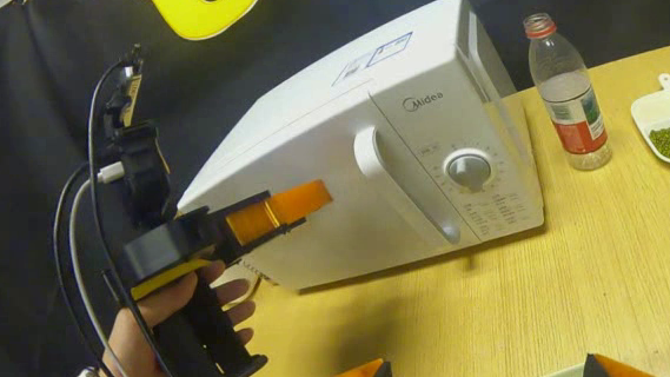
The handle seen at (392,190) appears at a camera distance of 0.342 metres.
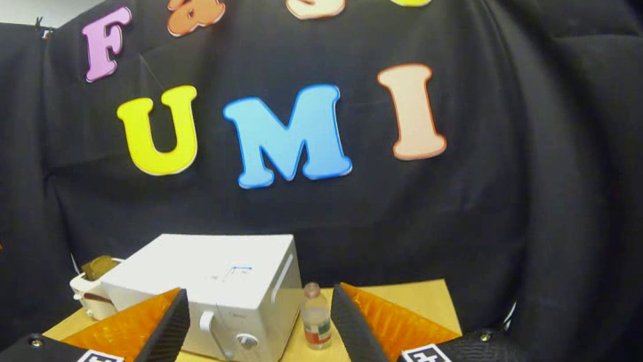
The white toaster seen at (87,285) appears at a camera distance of 0.532 metres.
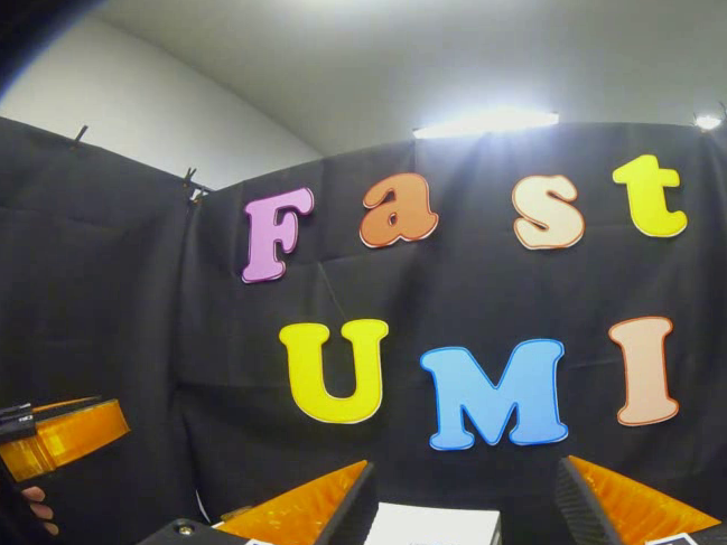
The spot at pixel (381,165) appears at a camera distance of 1.113 metres.
